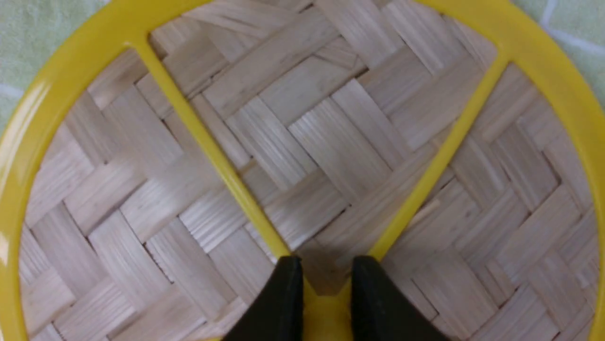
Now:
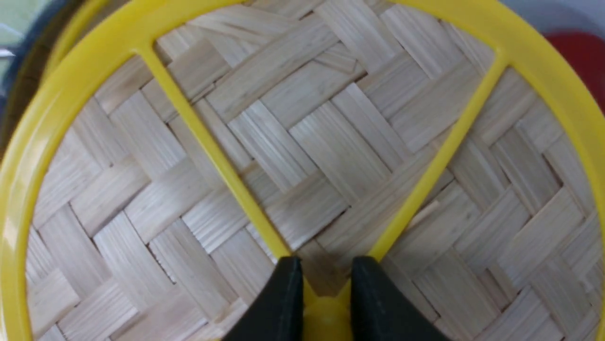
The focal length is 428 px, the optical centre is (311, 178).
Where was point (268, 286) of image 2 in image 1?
on the gripper
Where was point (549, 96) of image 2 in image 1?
moved
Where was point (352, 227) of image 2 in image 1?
moved
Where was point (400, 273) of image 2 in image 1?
moved
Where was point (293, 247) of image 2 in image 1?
moved
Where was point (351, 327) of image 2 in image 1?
on the gripper
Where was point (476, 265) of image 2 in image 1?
moved
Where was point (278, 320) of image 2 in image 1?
on the gripper
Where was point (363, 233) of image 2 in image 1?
moved
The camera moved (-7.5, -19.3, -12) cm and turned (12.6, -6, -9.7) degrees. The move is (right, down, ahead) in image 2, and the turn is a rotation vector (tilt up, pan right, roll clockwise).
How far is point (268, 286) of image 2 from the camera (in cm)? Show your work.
Same point in image 1: it moves with the camera, so can't triangulate
Estimated depth ≈ 9.8 cm
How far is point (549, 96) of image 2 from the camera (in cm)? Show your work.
Same point in image 1: it moved, so can't triangulate
Estimated depth ≈ 13.2 cm
